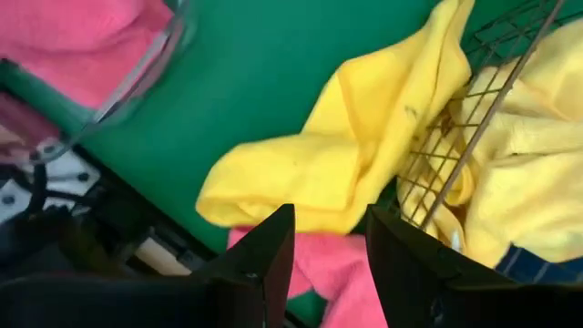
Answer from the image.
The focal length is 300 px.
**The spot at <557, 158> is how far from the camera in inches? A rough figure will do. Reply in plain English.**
I'd estimate 9 in.

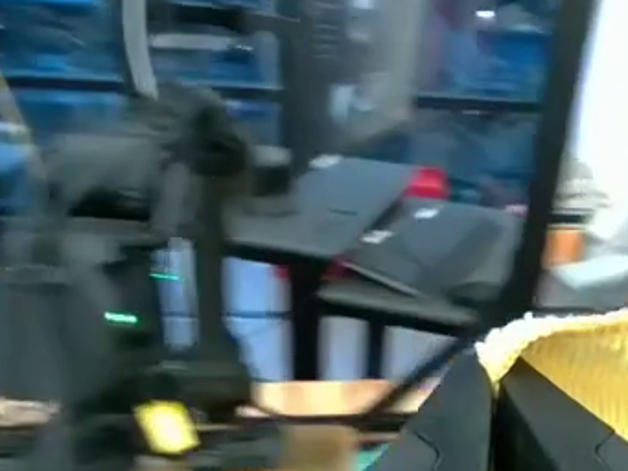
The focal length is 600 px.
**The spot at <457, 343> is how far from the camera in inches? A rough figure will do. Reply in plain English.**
I'd estimate 27 in.

